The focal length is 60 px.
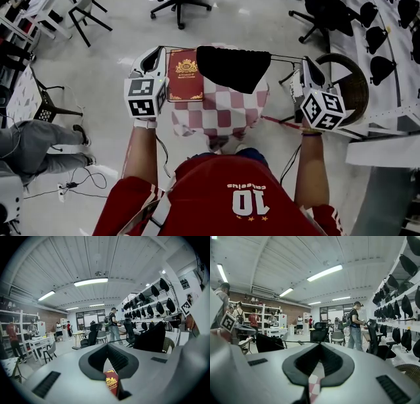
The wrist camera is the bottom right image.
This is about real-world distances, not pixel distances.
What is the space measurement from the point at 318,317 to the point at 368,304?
431.8cm

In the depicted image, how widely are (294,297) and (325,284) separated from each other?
2667 millimetres

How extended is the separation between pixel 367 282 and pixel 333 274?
179.6cm

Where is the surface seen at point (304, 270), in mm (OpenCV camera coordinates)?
(-438, -1752, 1696)

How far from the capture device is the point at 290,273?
1.791m

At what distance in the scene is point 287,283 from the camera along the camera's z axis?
97.12 inches

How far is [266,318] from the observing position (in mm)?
3096

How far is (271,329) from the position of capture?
7.203ft

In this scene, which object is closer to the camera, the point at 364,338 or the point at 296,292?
the point at 364,338

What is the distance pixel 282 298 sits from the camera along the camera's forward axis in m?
4.115

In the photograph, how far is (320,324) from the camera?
1.184 m

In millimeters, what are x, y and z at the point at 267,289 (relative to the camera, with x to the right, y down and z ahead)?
(-2800, -1702, 2750)

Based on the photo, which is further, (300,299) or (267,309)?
(300,299)

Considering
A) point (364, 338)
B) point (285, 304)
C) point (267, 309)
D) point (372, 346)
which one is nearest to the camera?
point (372, 346)

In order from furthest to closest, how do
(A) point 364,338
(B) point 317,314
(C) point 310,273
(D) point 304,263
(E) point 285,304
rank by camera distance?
(B) point 317,314 > (E) point 285,304 > (A) point 364,338 > (C) point 310,273 > (D) point 304,263

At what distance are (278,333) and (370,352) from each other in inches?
115.00

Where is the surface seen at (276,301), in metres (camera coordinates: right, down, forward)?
(-2.806, -1.304, 3.838)

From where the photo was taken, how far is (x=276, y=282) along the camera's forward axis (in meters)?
2.299

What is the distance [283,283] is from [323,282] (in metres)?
1.995

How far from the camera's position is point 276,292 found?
3270mm

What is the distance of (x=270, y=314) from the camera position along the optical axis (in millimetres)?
3257

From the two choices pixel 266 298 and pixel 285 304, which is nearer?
pixel 266 298

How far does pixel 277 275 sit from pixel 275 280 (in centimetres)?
45.0
